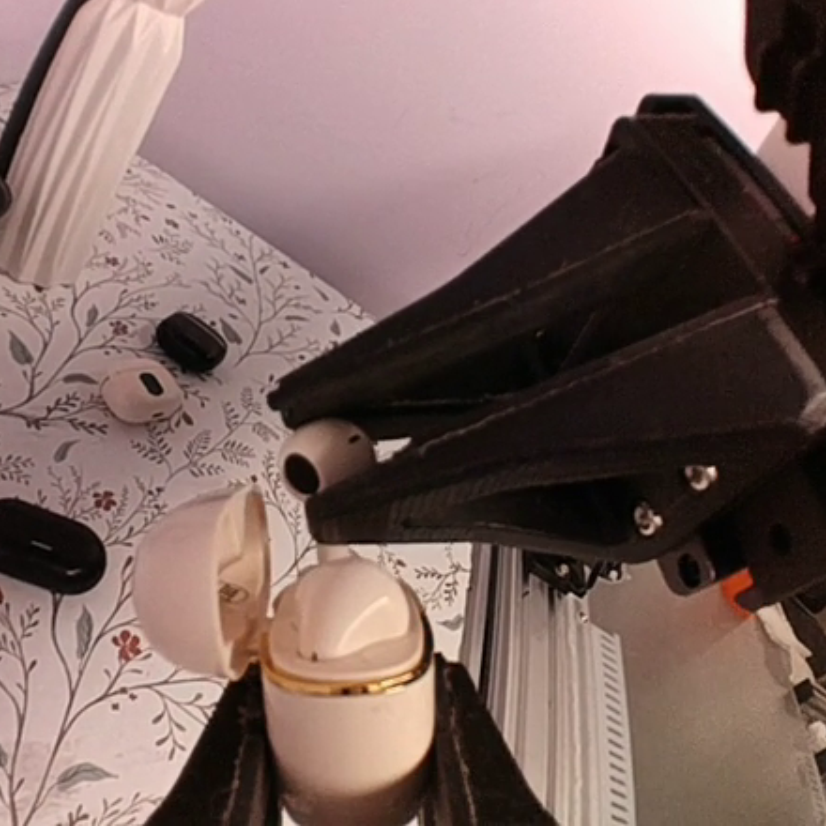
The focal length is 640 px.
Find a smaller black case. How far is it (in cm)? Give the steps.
Location: (190, 340)
Edges: (165, 317), (215, 367)
Apparent size = sqrt((215 - 165)**2 + (367 - 317)**2) = 71 px
True size ~ 5.4 cm
Depth = focal length * true size / apparent size = 640 * 5.4 / 71 = 48.7 cm
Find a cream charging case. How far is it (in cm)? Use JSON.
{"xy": [346, 686], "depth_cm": 6.6}
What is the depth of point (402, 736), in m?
0.067
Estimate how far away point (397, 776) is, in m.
0.066
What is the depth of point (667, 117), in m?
0.109
